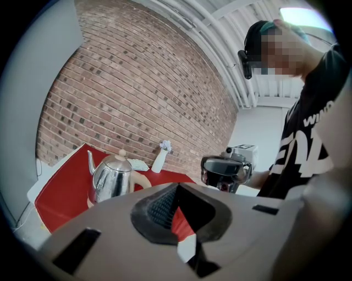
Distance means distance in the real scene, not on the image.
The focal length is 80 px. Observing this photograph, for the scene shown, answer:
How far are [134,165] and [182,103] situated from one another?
0.809m

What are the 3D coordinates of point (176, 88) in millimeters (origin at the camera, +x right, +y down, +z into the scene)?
(3, -568, 834)

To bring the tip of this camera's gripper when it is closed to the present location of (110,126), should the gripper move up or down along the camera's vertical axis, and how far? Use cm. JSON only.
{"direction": "up", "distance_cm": 17.4}

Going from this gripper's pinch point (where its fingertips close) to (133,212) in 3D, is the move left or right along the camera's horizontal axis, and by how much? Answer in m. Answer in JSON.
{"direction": "left", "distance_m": 0.038}

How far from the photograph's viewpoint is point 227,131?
1.647 meters

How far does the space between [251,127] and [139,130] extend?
2231mm

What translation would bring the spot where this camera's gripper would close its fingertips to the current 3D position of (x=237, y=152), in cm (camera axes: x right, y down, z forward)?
(17.0, -1.6, 10.0)

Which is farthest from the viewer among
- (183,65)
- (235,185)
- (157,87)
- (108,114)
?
(183,65)

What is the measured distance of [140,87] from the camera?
25.41 inches

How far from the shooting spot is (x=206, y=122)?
119.9cm

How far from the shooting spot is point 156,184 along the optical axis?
58.4cm

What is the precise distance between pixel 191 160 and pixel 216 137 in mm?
664

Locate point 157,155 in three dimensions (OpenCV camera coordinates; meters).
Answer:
(-0.211, 0.167, 0.877)

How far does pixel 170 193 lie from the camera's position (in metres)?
0.081

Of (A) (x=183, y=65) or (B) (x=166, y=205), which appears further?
(A) (x=183, y=65)

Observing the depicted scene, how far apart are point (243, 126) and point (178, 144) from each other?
1.766 m

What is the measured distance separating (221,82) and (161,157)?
1645 millimetres

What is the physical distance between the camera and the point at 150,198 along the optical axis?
6.3cm

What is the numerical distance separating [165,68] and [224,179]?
3.399 ft

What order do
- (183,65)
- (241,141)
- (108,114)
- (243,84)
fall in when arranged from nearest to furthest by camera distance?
(108,114)
(183,65)
(243,84)
(241,141)

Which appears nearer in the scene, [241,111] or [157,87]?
[157,87]

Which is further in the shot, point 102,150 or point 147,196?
point 102,150

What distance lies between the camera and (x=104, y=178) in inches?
7.62

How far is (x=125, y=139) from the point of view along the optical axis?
677 millimetres

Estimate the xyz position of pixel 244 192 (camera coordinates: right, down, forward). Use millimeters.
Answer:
(1200, 908, 1068)

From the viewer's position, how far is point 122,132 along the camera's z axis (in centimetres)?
64.7

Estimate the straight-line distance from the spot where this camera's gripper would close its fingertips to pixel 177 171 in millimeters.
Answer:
1049
